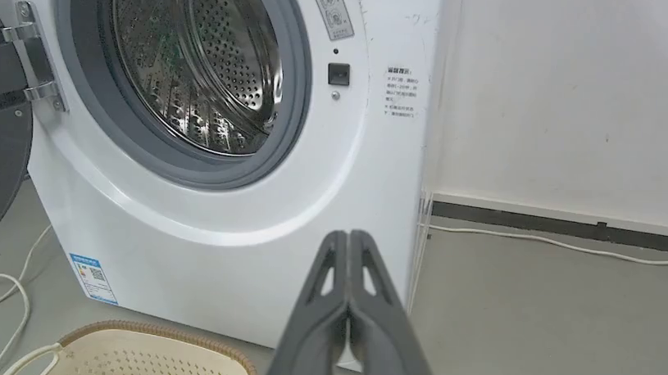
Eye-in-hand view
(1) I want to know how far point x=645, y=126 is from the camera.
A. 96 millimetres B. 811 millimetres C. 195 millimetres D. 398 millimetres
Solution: B.
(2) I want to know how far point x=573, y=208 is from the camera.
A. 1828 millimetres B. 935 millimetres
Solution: B.
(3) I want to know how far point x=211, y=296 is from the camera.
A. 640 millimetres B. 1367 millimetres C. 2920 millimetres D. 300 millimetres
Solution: A.
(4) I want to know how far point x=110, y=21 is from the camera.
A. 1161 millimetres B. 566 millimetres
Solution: B.
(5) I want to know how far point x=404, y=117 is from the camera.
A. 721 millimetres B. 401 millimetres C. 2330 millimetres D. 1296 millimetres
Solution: B.
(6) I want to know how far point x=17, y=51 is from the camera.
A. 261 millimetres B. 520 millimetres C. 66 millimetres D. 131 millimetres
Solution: B.
